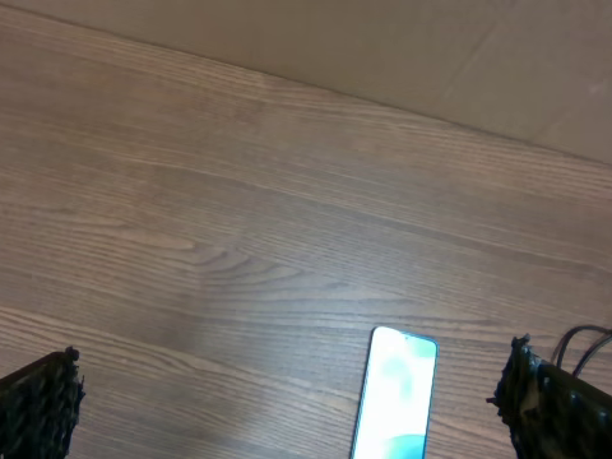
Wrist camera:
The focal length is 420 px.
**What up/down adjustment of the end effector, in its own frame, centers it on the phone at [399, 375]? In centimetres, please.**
Down 27.3cm.

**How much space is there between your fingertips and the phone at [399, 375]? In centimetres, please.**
40.7cm.

